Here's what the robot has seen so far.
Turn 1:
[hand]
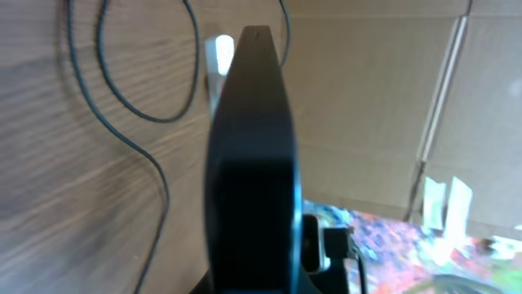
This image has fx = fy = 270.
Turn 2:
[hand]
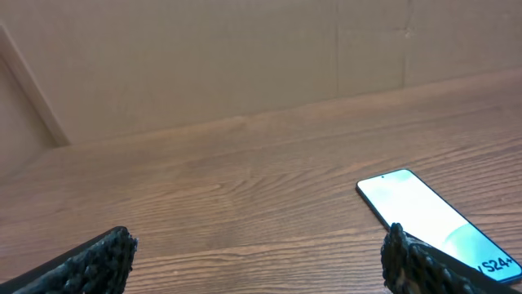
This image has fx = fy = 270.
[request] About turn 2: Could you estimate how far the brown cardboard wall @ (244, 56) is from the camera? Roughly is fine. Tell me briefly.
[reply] That's 56 cm.
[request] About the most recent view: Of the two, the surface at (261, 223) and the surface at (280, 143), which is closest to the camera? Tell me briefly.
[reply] The surface at (261, 223), I think.
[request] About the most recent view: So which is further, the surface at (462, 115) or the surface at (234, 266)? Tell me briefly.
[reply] It would be the surface at (462, 115).
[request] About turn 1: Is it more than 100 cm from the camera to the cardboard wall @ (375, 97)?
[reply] no
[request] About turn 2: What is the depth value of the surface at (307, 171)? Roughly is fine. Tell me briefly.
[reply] It's 40 cm away.
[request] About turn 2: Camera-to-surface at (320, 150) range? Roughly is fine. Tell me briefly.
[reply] It's roughly 44 cm from the lens.
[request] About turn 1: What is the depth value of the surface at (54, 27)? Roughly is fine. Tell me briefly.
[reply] Estimated at 22 cm.
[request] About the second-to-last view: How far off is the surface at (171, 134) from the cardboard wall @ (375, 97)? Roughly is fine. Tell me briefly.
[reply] My estimate is 59 cm.
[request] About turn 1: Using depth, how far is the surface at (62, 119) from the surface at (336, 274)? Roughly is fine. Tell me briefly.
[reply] I'd say 27 cm.
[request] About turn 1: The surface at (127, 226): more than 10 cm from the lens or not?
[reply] yes
